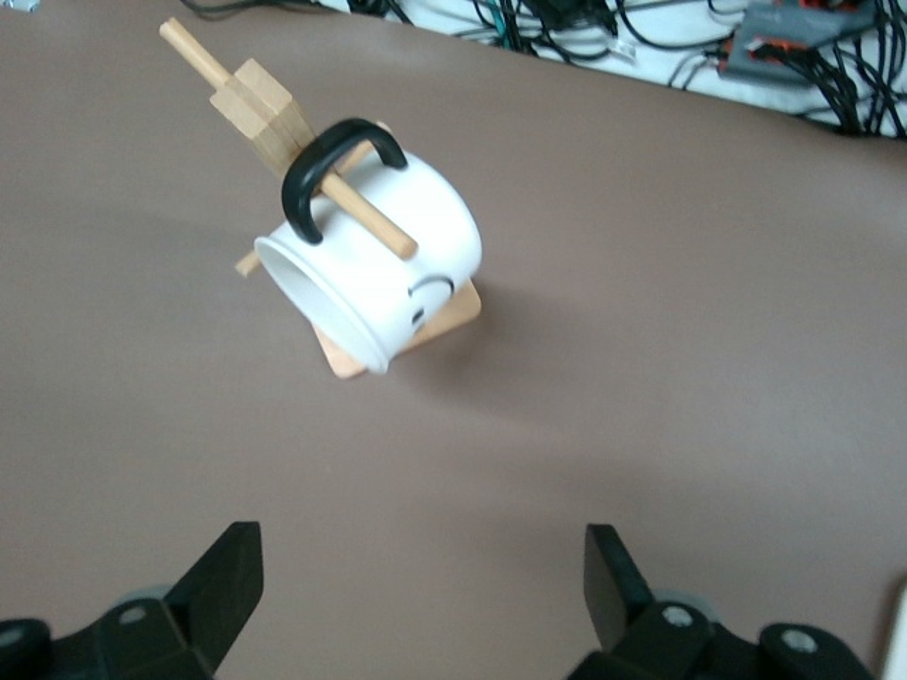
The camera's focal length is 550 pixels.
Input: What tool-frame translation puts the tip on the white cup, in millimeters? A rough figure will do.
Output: Left by 32 mm / up by 76 mm / forward by 107 mm
